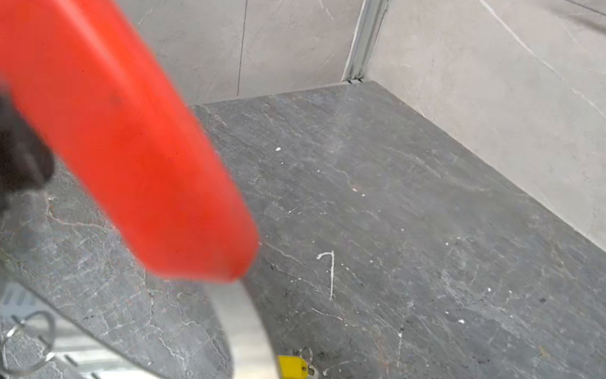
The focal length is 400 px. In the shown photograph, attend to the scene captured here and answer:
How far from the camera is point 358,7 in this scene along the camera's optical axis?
86.8 cm

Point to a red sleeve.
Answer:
[75,92]

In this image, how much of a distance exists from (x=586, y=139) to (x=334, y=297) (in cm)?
44.9

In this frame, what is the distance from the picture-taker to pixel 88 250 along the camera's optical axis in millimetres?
393

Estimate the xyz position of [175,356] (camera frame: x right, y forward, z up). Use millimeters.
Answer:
(-112, 326, -138)

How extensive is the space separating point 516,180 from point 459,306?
1.101 ft

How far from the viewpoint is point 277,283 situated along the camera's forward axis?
412 mm

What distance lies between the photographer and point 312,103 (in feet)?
2.451

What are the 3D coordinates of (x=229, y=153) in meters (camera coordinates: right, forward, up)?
(-0.108, 0.574, 0.045)

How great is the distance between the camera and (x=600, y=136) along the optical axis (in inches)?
23.40

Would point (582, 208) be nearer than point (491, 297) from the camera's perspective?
No

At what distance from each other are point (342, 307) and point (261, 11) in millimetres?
542

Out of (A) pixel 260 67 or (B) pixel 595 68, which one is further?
(A) pixel 260 67

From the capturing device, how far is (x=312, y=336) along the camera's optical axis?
0.372 m

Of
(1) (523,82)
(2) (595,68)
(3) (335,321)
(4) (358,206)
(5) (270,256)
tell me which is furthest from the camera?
(1) (523,82)

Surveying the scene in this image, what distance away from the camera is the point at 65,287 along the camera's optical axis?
35.3 cm

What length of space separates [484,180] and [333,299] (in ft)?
1.224

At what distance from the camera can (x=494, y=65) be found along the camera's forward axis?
70.1 cm
